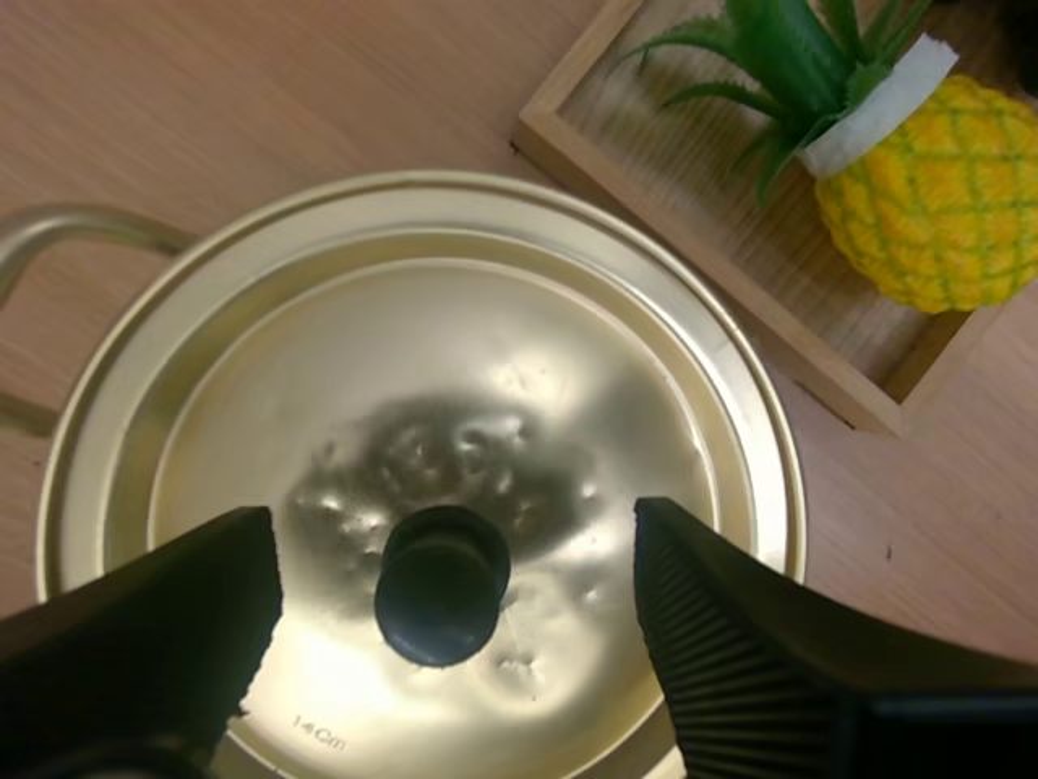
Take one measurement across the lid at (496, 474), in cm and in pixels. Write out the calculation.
Real span ≈ 16.3 cm
Edges: (47, 474), (800, 474)
Span in pixels = 800 - 47 = 753 px
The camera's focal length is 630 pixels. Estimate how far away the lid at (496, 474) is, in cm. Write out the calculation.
Distance = focal length · real span / span in pixels = 630 · 16.3 / 753 = 13.6 cm
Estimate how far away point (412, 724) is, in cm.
14.4
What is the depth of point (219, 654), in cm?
9.6
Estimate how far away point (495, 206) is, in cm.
13.5
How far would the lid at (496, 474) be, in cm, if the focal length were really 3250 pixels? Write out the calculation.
Distance = focal length · real span / span in pixels = 3250 · 16.3 / 753 = 70.4 cm
